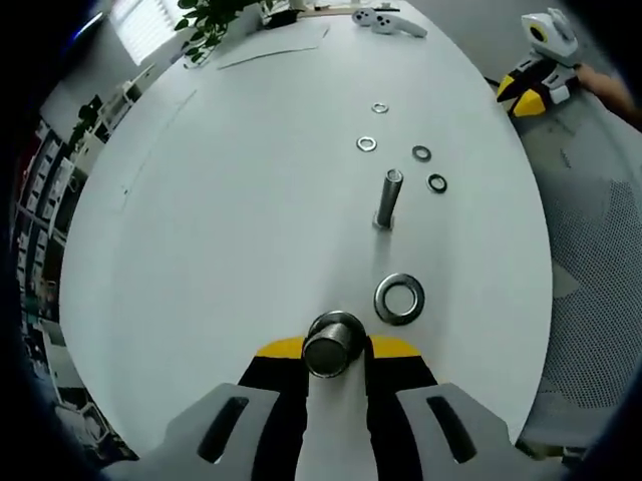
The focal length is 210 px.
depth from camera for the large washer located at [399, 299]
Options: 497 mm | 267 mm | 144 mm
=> 144 mm
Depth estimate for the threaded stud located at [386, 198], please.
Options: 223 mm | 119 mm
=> 119 mm
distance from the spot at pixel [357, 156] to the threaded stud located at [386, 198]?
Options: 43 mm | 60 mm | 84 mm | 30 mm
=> 84 mm
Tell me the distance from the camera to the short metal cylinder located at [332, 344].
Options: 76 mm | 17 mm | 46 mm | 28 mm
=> 76 mm
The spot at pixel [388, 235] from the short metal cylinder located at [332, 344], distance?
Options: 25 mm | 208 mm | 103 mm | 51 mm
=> 103 mm
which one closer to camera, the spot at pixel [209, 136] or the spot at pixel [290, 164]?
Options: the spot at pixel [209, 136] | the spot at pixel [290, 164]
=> the spot at pixel [290, 164]
